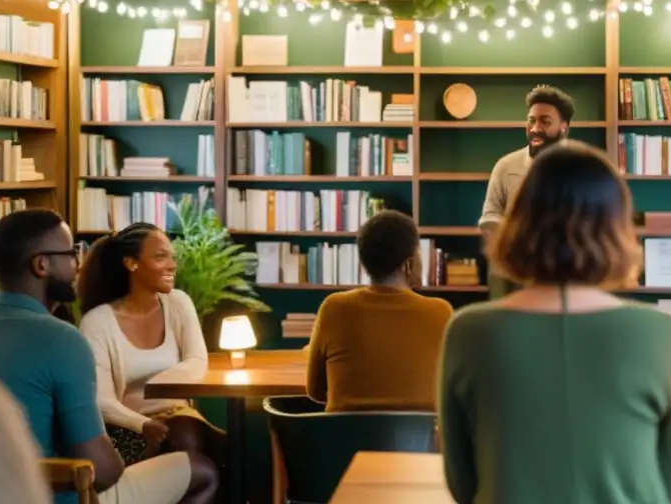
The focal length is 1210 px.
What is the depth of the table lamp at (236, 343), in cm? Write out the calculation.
Edges: (237, 314), (237, 368)
True size ≈ 19.7 cm
Apparent size = 368 - 314 = 54 px
Depth = focal length · true size / apparent size = 1210 · 19.7 / 54 = 441.4 cm
